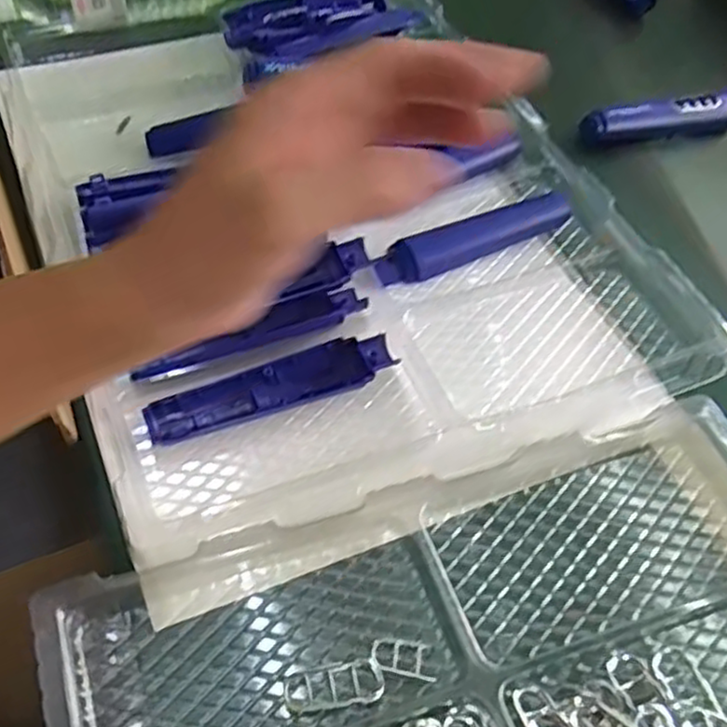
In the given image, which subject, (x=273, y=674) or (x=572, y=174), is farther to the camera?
(x=572, y=174)

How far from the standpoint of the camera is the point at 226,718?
0.356 metres

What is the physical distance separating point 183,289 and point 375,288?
0.271m

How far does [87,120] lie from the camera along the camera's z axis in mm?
638

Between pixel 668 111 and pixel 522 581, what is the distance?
0.487 metres

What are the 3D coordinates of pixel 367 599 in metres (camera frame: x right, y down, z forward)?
(0.002, 0.136, 0.404)

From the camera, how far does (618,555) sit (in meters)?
0.435

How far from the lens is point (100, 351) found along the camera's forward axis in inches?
11.87

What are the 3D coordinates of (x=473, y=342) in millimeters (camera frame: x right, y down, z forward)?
(77, -14, 516)

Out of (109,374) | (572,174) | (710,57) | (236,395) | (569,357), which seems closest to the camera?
(109,374)

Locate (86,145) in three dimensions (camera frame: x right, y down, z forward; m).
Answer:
(-0.236, -0.185, 0.607)

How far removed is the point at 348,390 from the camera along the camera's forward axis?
0.472 meters

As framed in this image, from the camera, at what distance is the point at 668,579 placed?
0.429 m

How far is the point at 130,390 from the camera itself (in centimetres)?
44.9

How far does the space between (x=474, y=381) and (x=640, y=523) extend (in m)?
0.136

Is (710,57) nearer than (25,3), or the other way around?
(25,3)

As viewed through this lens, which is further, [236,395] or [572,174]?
[572,174]

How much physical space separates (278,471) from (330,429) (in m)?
0.045

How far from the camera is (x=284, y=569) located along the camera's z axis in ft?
1.327

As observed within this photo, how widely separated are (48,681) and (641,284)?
484 mm

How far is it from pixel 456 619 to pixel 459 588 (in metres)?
0.019

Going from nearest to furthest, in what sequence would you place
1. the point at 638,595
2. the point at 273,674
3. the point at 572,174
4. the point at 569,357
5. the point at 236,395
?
the point at 273,674 → the point at 638,595 → the point at 236,395 → the point at 569,357 → the point at 572,174

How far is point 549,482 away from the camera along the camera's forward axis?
1.503 feet
